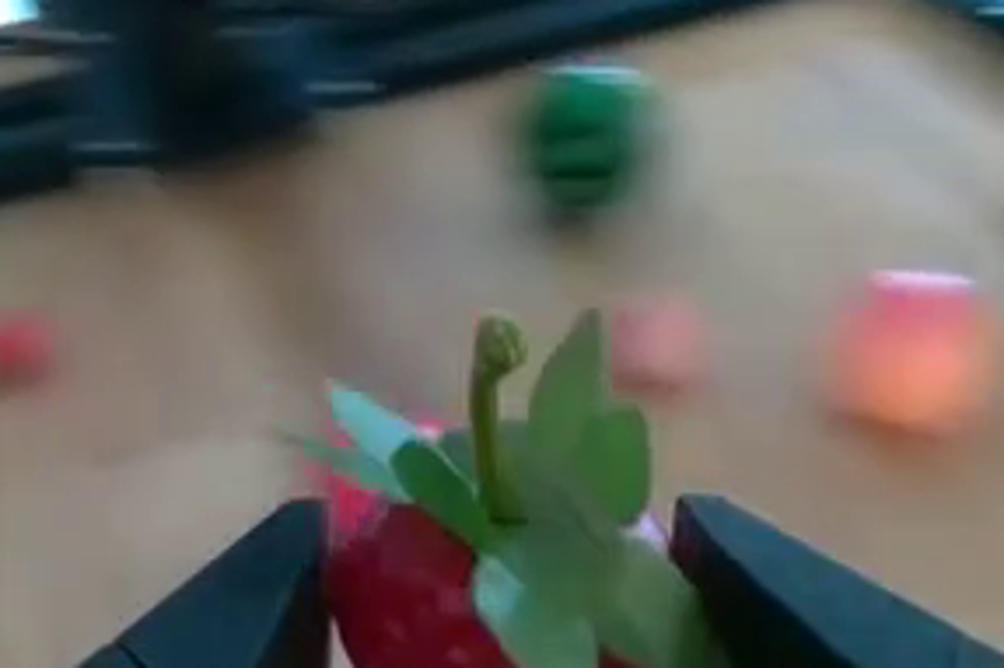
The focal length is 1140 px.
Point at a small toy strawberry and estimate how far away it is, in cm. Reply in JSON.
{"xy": [533, 645], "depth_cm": 8.8}
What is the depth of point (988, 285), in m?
0.443
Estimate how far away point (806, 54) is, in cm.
58.2
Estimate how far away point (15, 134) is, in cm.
52.4
